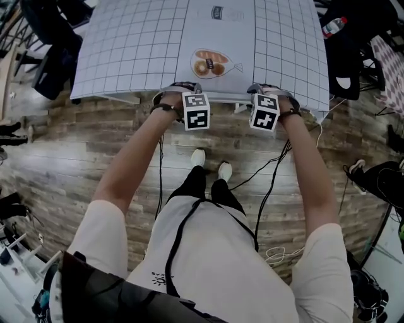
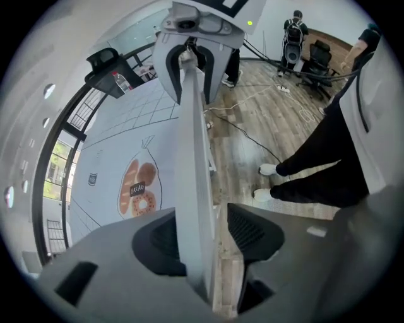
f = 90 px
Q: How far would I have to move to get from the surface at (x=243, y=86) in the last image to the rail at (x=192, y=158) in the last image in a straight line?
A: approx. 194.1 cm
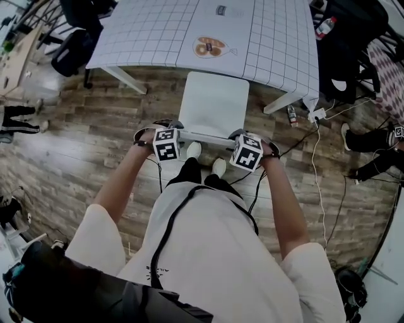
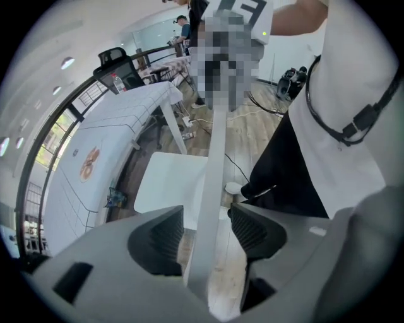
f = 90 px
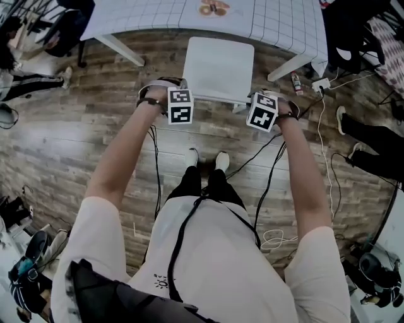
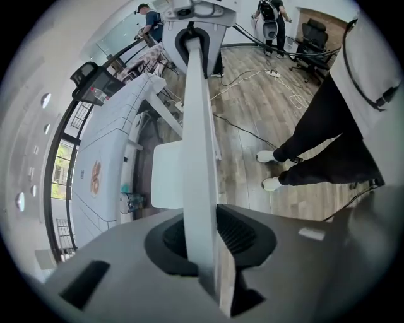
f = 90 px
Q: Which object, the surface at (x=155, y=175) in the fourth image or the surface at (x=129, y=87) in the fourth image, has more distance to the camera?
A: the surface at (x=129, y=87) in the fourth image
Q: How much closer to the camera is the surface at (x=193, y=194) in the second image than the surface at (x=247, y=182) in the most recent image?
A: 72.5 cm
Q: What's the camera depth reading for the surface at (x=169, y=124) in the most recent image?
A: approx. 73.9 cm
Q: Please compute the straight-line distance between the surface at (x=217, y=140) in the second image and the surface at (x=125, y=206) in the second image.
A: approx. 100.8 cm
